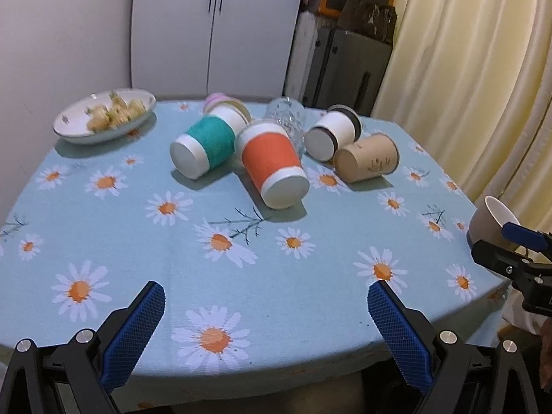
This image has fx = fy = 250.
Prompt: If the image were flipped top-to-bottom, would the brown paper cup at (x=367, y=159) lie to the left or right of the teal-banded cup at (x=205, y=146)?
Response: right

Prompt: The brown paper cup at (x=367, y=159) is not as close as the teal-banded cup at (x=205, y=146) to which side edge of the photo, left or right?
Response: left

